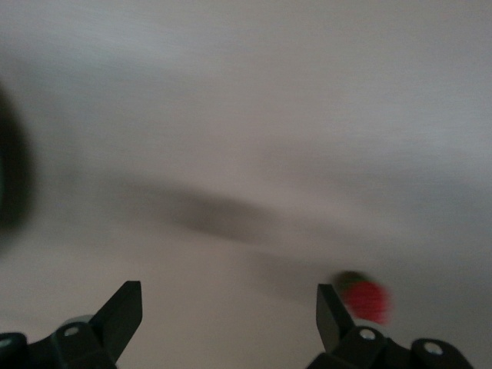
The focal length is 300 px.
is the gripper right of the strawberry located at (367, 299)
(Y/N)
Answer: N
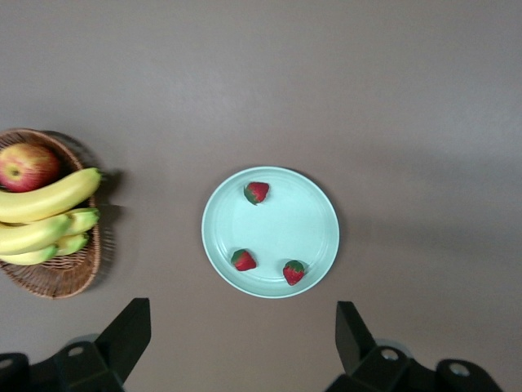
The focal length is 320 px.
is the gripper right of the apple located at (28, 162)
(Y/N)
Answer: Y
